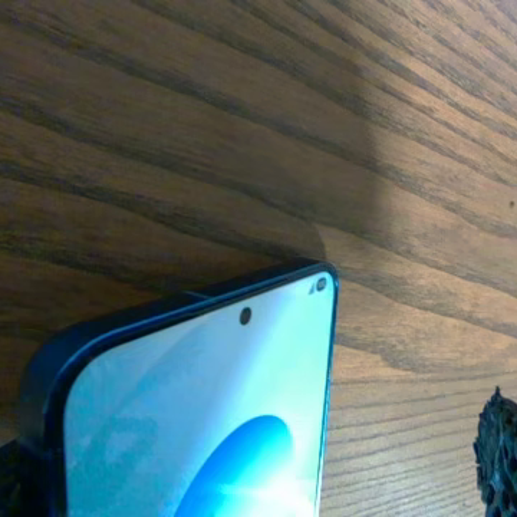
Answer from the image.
Query: From the fingertips, how would one move along the gripper's axes to arrive at the phone at 173,402, in centimeters? Format: JSON Positive means right and up and forward.
Result: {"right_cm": -2.0, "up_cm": 1.7, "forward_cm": -1.2}
